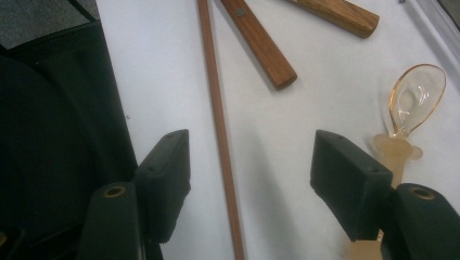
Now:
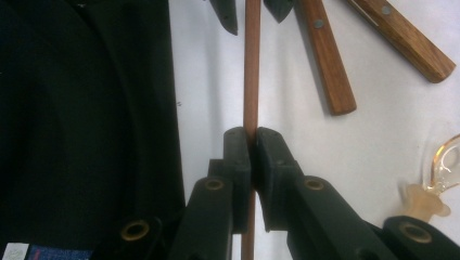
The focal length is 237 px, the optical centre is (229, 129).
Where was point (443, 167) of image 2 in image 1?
[401, 112]
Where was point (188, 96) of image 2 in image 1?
[135, 108]
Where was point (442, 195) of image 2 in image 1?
[408, 138]
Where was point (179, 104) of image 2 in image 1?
[128, 117]
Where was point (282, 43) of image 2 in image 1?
[214, 39]
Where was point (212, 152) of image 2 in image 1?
hidden
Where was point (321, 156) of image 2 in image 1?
[279, 132]
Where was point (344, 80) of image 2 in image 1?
[277, 54]
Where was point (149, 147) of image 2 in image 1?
[118, 174]
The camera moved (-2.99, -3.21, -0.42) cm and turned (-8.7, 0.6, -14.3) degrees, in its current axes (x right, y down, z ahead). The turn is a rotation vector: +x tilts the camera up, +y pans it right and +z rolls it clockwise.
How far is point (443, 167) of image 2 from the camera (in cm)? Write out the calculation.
Match in image 1: (401, 112)
Lens distortion: small
With the camera's turn undone = (401, 112) rotated by (8.7, -0.6, 14.3) degrees = (402, 119)
Parallax in y = 119 - 167 = -48 px
Pixels from centre = 119 - 129 = -10 px
Depth = (focal length × move down - pixels from centre × move ahead) / parallax = (237 × (-3.21) - (-10) × (-0.42)) / (-48) = (-760.77 - 4.2) / (-48) = -764.97 / (-48) = 15.9 cm
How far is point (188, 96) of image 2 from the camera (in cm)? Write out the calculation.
Match in image 1: (135, 108)
Lens distortion: small
With the camera's turn undone = (135, 108) rotated by (8.7, -0.6, 14.3) degrees = (142, 47)
Parallax in y = 47 - 96 = -49 px
Pixels from centre = 47 - 129 = -82 px
Depth = (focal length × move down - pixels from centre × move ahead) / parallax = (237 × (-3.21) - (-82) × (-0.42)) / (-49) = (-760.77 - 34.44) / (-49) = -795.21 / (-49) = 16.2 cm
